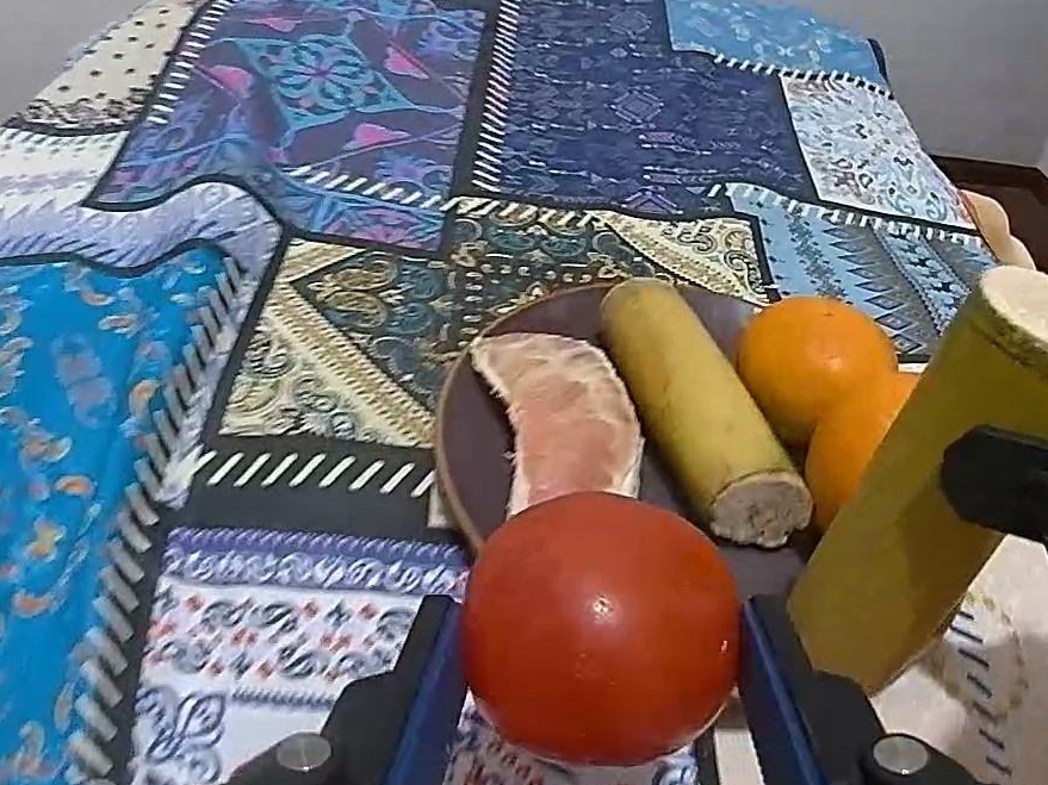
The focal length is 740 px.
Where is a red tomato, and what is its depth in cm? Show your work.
Position in the image: (601, 603)
Edge pixels: (462, 628), (738, 628)
Size in the image = 738 - 462 = 276 px
Real size ≈ 4.3 cm
Distance = focal length * real size / size in the image = 740 * 4.3 / 276 = 11.5 cm
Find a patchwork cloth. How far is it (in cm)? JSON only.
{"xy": [78, 484], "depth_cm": 19.9}
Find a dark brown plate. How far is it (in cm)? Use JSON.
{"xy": [475, 436], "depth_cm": 22.9}
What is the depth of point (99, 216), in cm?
27.4
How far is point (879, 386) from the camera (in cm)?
22.2
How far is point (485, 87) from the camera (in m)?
0.431
